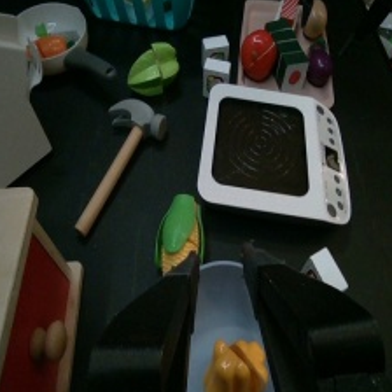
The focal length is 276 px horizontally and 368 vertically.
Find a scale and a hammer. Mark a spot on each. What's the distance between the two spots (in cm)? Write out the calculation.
Scale: pixel (275, 152), depth ≈ 31.2 cm
Hammer: pixel (118, 158), depth ≈ 32.4 cm
Difference in the image plane ≈ 18.4 cm
Depth difference = 32.4 - 31.2 = 1.2 cm
Distance = √(difference in the image plane² + depth difference²) = √(18.4² + 1.2²) = 18.4 cm
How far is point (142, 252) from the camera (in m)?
0.296
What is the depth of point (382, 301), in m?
0.285
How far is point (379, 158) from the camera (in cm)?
36.1
